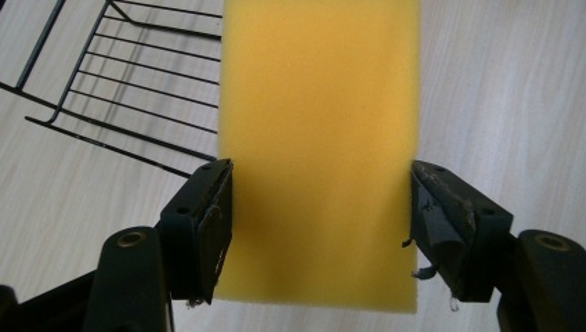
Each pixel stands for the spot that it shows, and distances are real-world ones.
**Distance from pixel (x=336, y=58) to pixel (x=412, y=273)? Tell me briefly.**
About 0.072 m.

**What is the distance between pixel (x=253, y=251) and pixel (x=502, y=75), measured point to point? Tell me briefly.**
Just about 0.225 m.

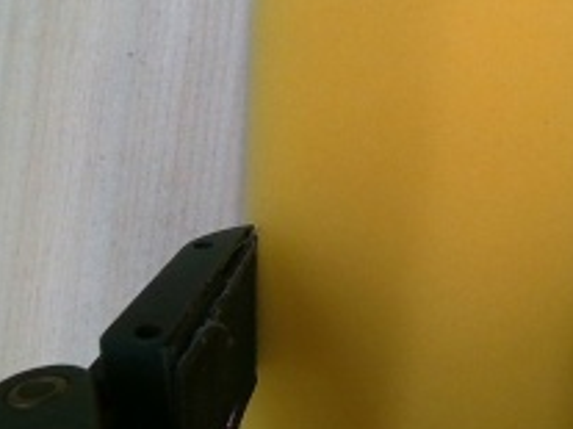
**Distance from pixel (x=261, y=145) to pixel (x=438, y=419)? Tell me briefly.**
About 0.053 m.

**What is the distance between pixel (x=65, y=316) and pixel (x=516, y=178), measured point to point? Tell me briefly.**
Just about 0.113 m.

